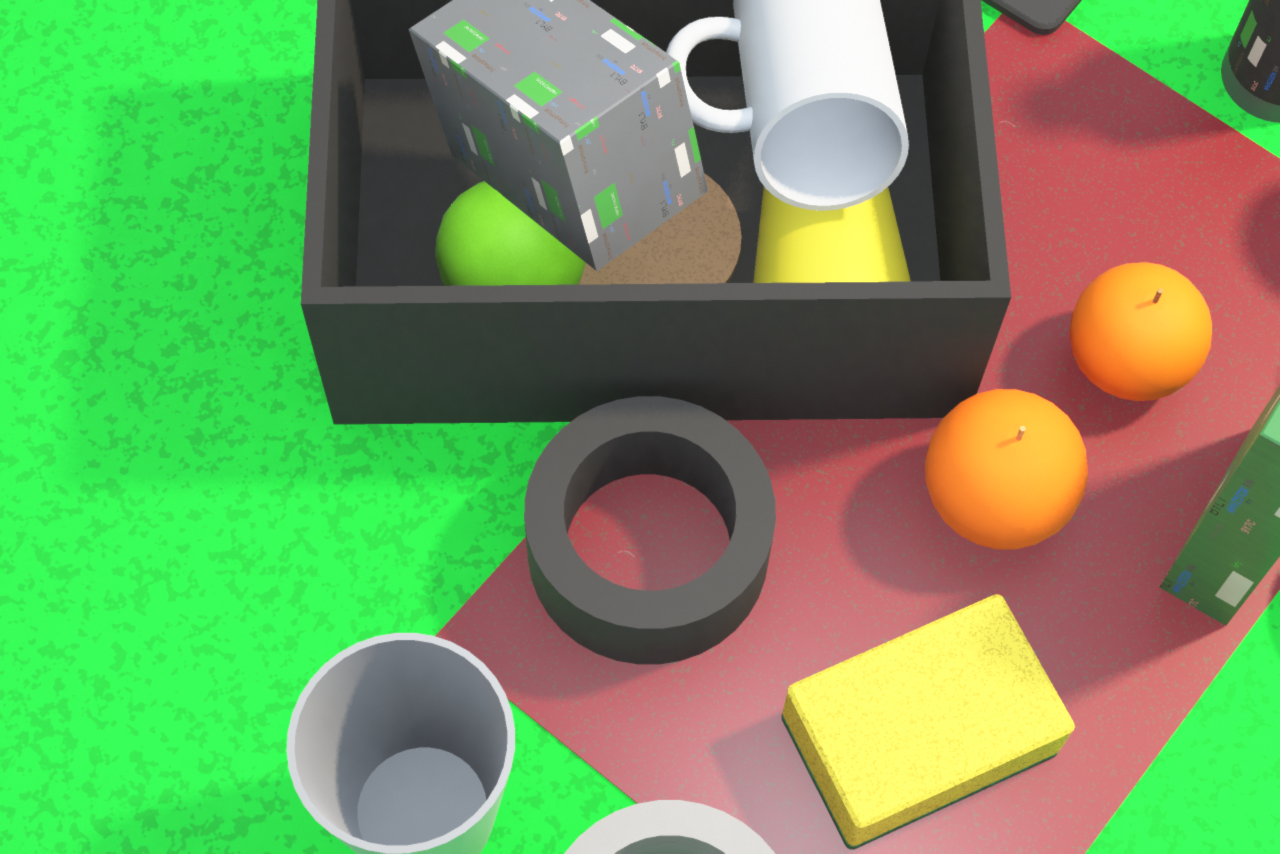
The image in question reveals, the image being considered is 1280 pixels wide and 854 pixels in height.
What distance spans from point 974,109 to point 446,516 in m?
0.302

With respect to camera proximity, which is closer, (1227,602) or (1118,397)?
(1227,602)

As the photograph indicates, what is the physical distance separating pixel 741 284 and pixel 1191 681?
274 millimetres

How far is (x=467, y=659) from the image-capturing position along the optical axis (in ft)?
2.797

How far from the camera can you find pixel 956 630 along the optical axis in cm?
93.1

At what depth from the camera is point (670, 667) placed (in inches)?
37.99

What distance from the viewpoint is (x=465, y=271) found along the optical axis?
0.984 metres

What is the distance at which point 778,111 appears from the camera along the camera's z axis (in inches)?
36.40

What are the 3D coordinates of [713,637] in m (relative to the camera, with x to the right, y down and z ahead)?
(0.033, 0.094, 0.956)

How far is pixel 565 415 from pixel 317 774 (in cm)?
22.3

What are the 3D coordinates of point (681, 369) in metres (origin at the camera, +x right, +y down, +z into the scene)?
(0.019, -0.026, 0.967)

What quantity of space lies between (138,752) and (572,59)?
35.7cm

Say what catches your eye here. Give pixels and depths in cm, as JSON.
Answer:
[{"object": "mug", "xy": [797, 72], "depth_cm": 93.1}]

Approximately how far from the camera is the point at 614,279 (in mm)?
1040

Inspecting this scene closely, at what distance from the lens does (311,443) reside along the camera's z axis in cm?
101.0

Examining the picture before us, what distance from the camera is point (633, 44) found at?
914 millimetres

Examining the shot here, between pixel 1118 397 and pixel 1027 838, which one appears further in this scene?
pixel 1118 397
